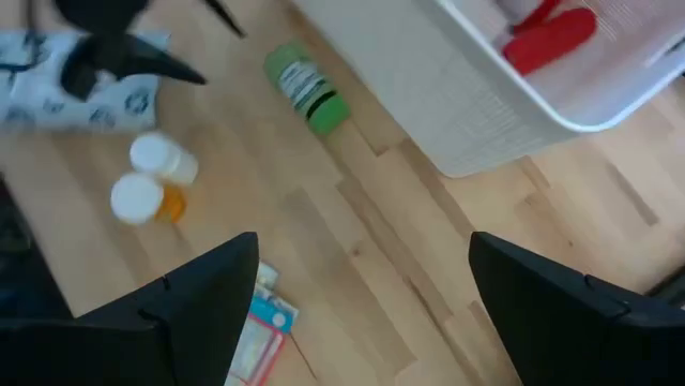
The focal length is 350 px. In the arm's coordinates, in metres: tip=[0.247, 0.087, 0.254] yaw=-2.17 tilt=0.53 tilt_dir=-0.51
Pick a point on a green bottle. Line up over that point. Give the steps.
Green bottle: pixel (307, 88)
Where the gripper would land: (365, 254)
Gap right in the image ~ -0.056 m
Gap up in the image ~ 0.160 m
Image right, in the arm's axes = (cos(yaw), sin(yaw)) = (cos(-2.17), sin(-2.17)) = (-0.564, -0.826)
Image up, in the arm's axes = (-sin(yaw), cos(yaw)) = (0.826, -0.564)
Move = gap right * image right + gap up * image up = -0.056 * (-0.564, -0.826) + 0.160 * (0.826, -0.564) = (0.164, -0.044) m
Goal = tip + move = (0.247, 0.087) + (0.164, -0.044) = (0.411, 0.043) m
Length of the move = sqrt(0.164**2 + (-0.044)**2) = 0.170 m
Already lined up (within 0.02 m)? 0.170 >= 0.02, so no
